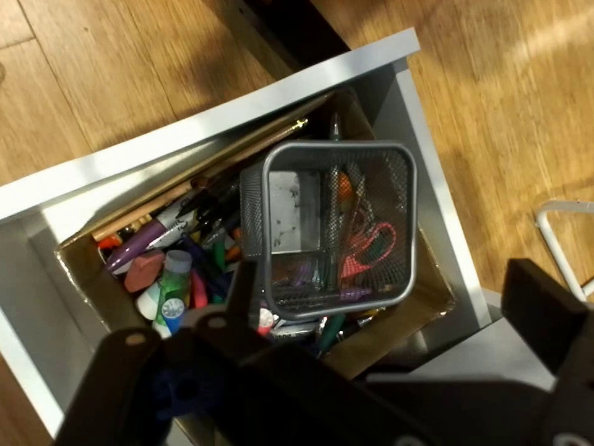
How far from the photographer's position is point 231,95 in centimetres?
73.8

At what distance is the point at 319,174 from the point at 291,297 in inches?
3.97

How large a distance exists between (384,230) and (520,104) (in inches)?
26.42

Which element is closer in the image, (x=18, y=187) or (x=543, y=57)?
(x=18, y=187)

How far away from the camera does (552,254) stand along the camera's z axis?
0.96 m

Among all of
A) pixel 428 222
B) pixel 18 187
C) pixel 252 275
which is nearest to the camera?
pixel 252 275

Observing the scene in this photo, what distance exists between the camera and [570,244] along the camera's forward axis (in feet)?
3.18

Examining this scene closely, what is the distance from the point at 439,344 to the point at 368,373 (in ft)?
0.25

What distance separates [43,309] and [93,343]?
0.08m

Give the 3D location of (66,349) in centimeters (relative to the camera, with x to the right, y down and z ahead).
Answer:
(-17.2, 9.4, 33.9)

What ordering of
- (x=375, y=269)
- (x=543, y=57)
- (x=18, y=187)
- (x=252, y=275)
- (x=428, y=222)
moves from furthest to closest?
1. (x=543, y=57)
2. (x=375, y=269)
3. (x=428, y=222)
4. (x=18, y=187)
5. (x=252, y=275)

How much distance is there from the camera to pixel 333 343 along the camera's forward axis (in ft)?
1.27

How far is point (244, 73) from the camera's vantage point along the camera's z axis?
2.432 feet

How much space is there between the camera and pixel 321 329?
37.8 cm

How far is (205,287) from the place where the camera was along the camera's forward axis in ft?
1.15

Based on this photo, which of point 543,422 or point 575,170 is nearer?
point 543,422

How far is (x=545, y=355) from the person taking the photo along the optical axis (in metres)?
0.13

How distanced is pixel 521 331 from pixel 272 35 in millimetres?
557

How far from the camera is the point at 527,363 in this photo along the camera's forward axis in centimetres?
29.3

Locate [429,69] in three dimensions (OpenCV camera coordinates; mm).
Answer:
(242, -281, 834)

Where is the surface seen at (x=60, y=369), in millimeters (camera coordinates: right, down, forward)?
(-162, 101, 311)

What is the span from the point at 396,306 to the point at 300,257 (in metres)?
0.10

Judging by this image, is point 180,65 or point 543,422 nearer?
point 543,422
